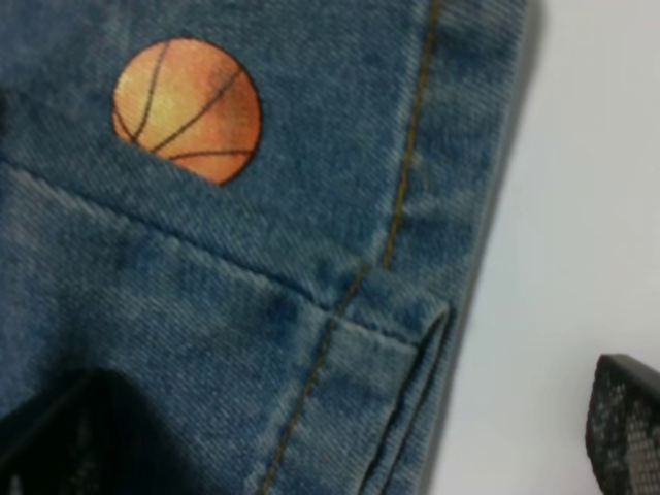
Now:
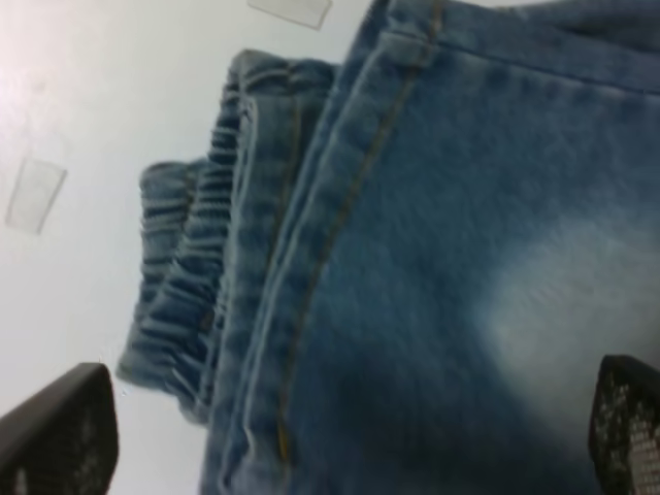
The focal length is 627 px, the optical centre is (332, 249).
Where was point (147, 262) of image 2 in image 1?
out of view
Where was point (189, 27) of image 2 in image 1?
out of view
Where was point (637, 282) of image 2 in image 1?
out of view
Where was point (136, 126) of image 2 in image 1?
out of view
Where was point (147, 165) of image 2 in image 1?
out of view
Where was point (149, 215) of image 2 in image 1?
out of view
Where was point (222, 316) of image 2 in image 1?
out of view
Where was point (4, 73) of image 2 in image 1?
out of view
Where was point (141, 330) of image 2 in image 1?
out of view
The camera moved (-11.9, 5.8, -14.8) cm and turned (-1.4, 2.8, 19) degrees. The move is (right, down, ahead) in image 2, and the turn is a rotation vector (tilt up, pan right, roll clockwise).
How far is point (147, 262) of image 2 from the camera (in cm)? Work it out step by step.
In image 1: out of view, so can't triangulate
Depth by eye ≈ 24.1 cm
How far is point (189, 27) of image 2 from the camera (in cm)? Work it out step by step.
In image 1: out of view, so can't triangulate
Depth by eye ≈ 24.1 cm
